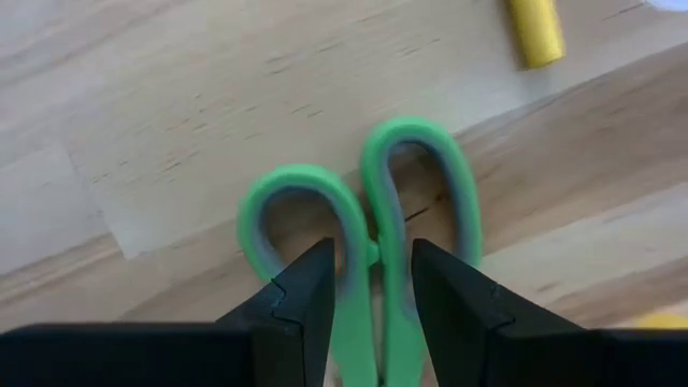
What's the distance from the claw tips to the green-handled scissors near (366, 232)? 0.009m
